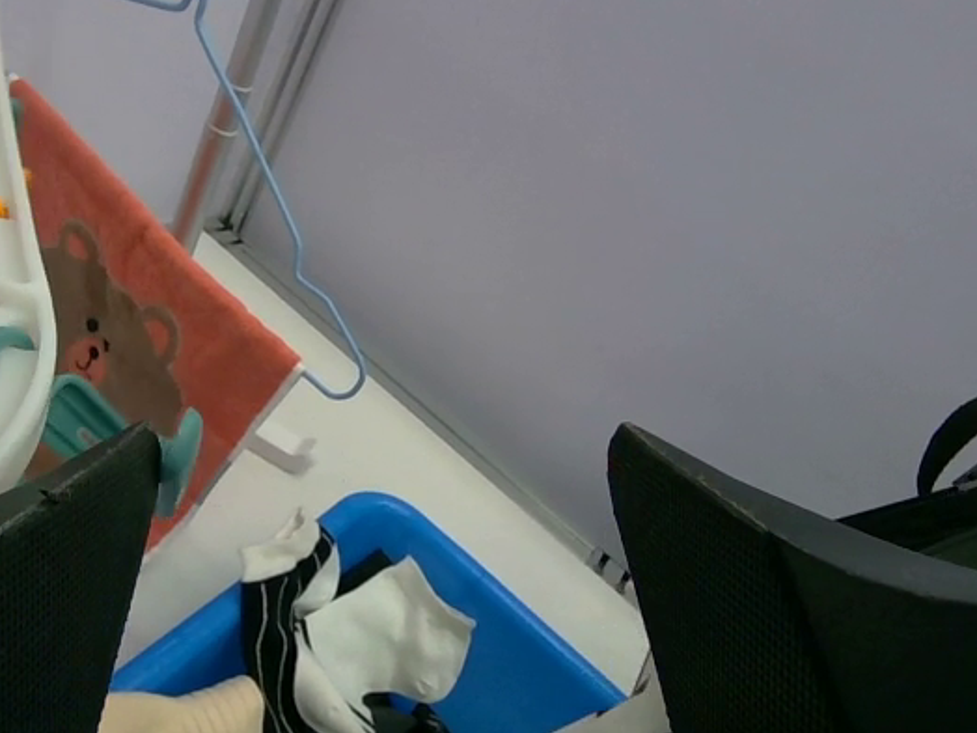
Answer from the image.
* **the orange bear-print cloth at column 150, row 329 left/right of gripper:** left
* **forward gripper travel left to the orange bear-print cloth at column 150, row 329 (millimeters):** 230
